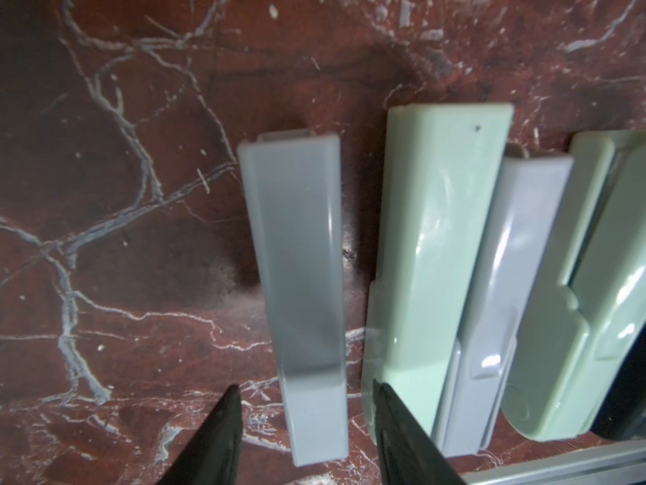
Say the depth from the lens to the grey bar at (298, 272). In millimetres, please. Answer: 86 millimetres
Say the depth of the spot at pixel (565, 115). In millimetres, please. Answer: 115 millimetres
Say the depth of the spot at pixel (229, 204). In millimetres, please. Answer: 107 millimetres
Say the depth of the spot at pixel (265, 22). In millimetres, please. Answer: 87 millimetres
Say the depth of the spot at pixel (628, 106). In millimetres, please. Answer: 117 millimetres
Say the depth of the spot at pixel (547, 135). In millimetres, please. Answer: 117 millimetres
